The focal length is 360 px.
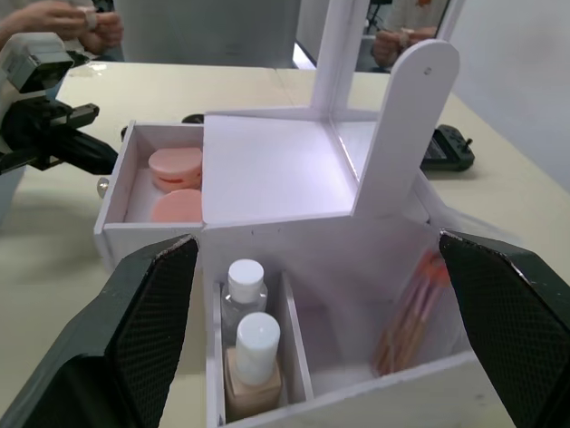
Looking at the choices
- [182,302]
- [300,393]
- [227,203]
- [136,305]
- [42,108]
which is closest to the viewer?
[136,305]

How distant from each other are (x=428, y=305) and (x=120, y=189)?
25.9 cm

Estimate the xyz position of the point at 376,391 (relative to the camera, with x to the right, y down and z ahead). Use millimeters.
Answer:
(50, 97, 194)

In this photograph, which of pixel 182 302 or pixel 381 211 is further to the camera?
pixel 381 211

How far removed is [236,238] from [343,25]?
210 millimetres

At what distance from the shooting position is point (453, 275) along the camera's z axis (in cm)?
9.5

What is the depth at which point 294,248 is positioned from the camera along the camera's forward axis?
27.0 cm

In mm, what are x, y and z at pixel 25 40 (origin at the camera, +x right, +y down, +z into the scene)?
(-206, -138, 279)

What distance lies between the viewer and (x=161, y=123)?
345 millimetres

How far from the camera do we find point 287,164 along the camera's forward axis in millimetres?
310

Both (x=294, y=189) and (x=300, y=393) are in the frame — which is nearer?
(x=300, y=393)

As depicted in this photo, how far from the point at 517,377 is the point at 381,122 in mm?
162

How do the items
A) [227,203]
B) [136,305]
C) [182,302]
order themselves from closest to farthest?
[136,305] → [182,302] → [227,203]

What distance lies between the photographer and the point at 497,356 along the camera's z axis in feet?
0.25

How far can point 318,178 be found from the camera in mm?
299

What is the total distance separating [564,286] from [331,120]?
12.67 inches

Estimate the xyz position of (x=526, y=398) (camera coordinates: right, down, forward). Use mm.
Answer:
(46, 35, 67)

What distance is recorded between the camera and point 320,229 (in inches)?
10.35

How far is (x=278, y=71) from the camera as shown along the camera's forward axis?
76.3cm

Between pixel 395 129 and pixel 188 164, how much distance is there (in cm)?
20.2

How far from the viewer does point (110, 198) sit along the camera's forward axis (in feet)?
0.86

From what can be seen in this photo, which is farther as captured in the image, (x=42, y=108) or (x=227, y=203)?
(x=42, y=108)
